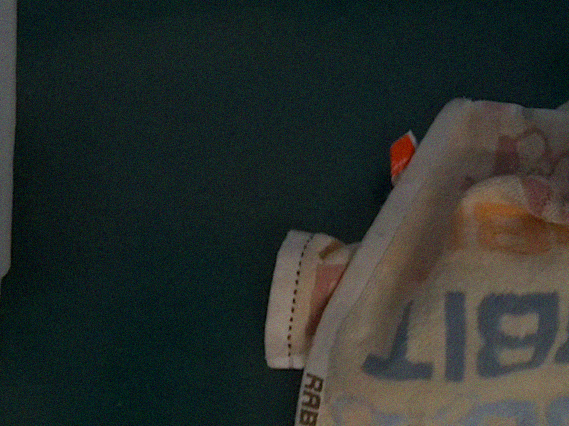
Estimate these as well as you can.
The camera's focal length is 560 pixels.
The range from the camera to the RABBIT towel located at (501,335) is 277 millimeters.
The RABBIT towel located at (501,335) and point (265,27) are 230 millimeters apart.
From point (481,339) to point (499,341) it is 8 millimeters.
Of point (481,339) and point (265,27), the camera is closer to point (481,339).
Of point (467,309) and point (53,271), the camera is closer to point (467,309).
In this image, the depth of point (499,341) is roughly 279 millimeters.
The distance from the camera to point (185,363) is 310 millimeters.
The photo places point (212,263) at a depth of 326 millimeters.
